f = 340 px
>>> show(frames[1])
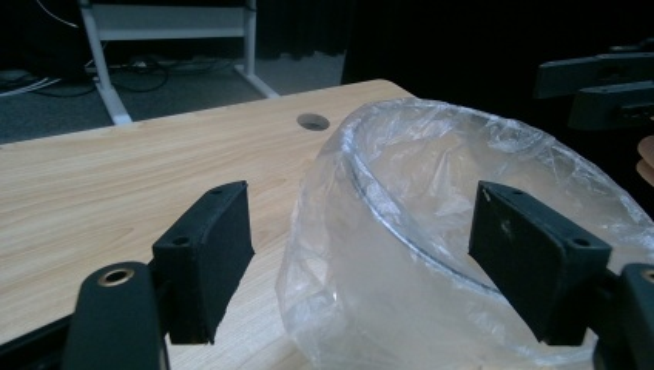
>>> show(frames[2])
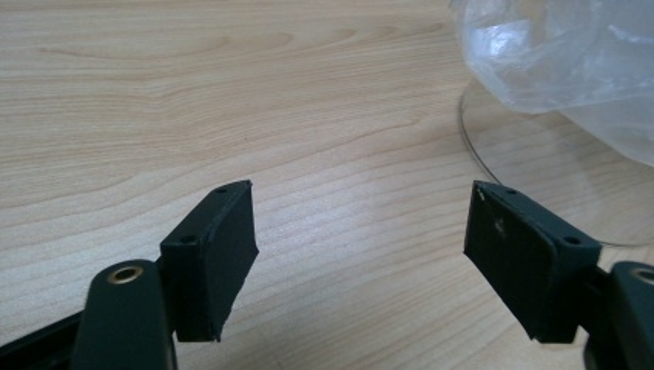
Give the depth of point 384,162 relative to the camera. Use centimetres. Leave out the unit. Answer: 18.0
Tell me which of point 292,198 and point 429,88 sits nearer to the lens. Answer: point 292,198
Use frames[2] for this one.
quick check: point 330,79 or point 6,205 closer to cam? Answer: point 6,205
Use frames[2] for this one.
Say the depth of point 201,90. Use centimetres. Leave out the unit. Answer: 18.4
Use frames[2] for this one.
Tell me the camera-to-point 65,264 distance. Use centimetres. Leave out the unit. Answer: 12.3
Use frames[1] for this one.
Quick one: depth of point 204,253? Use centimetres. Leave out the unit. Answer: 6.8
